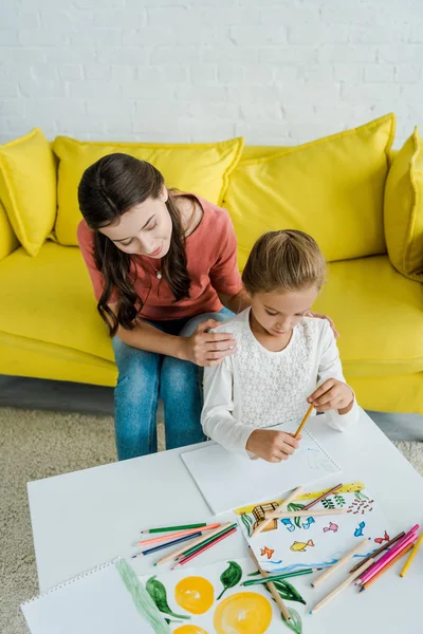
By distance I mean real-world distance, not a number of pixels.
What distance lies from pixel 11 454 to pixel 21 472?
0.09m

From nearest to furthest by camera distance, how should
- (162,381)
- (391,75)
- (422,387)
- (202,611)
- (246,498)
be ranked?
(202,611) < (246,498) < (162,381) < (422,387) < (391,75)

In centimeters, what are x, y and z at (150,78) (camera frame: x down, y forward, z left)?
(-87, 214, 22)

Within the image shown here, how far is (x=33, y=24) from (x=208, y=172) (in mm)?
934

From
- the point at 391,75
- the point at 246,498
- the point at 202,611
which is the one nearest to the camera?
the point at 202,611

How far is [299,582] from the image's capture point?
0.80 m

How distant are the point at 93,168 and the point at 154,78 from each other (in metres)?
1.25

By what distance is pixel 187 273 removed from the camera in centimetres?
132

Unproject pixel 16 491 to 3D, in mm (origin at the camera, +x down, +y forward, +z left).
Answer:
(467, 1562, 521)

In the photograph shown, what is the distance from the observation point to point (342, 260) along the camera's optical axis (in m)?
1.87

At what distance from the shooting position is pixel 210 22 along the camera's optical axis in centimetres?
201

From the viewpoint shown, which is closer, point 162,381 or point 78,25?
point 162,381

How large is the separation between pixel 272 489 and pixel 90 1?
185 centimetres

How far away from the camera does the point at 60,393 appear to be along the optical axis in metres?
1.95

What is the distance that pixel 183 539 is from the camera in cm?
87

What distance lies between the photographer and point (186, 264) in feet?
4.33

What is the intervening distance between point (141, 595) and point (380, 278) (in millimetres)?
1199

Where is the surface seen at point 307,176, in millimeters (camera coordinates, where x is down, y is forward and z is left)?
(-432, 1804, -295)

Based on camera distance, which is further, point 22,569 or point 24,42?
point 24,42

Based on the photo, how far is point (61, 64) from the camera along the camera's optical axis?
2.19 metres

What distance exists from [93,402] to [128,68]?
1.21 metres

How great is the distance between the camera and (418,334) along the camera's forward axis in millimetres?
1491
